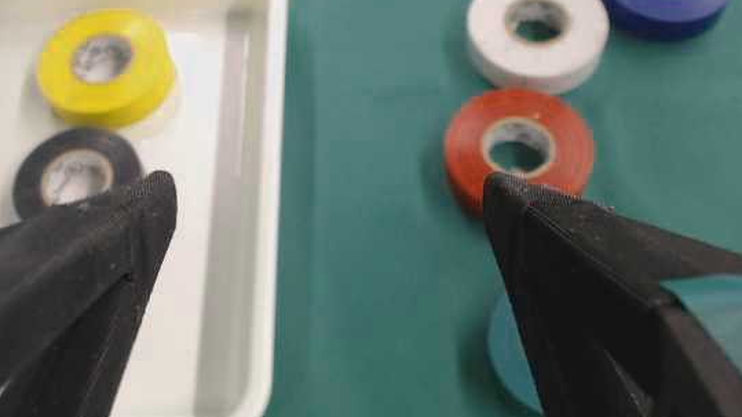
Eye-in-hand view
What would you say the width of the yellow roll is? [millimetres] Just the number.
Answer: 71
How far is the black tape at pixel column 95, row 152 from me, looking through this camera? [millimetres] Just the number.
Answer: 458
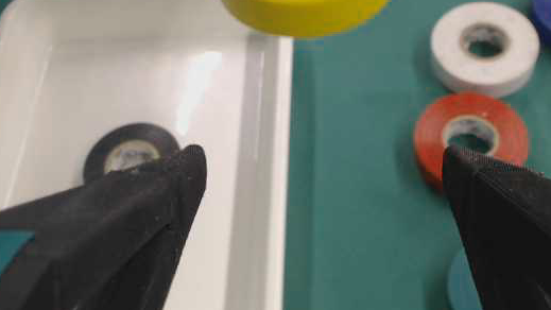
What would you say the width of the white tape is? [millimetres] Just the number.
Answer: 75
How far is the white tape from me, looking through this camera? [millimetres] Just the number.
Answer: 469
